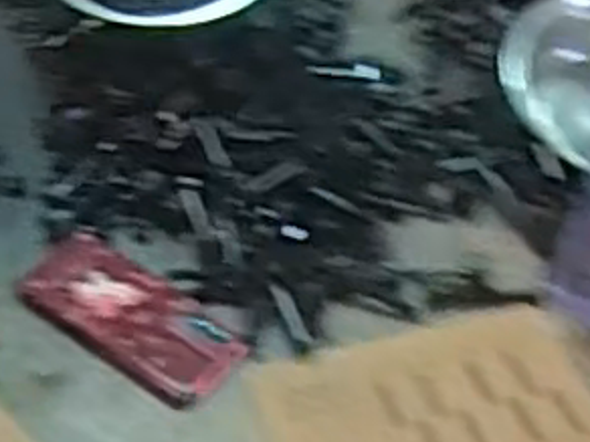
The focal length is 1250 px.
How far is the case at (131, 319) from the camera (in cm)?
93.9
